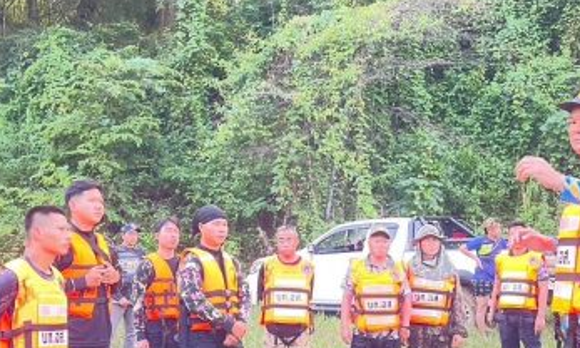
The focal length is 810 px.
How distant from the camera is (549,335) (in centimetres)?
1032

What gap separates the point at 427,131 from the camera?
49.8 feet

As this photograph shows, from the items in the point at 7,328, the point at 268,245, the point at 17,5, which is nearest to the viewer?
the point at 7,328

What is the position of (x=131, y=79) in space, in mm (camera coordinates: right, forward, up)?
(-3019, 15609, 1793)

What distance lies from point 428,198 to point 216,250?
30.3 feet

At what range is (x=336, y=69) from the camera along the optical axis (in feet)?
46.7

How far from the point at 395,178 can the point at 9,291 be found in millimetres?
11278

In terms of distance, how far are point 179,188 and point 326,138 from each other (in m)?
3.47

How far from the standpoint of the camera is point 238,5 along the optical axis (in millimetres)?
17801

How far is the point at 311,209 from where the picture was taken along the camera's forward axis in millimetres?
14357

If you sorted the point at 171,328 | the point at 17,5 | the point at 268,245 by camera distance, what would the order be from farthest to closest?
1. the point at 17,5
2. the point at 268,245
3. the point at 171,328

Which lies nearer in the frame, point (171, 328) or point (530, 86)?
point (171, 328)

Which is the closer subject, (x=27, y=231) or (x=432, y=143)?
(x=27, y=231)

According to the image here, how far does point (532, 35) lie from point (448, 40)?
1.94 m

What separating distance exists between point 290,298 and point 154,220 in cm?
892

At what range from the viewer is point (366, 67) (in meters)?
14.6

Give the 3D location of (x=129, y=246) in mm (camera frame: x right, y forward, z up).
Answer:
(-1972, 10015, -896)

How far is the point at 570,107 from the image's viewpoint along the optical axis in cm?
358

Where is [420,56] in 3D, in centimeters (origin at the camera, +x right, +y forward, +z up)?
(246, 1538, 222)

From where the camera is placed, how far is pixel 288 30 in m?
14.9

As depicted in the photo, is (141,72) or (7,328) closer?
(7,328)

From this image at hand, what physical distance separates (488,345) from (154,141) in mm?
8049

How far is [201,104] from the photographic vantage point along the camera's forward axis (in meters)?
16.3
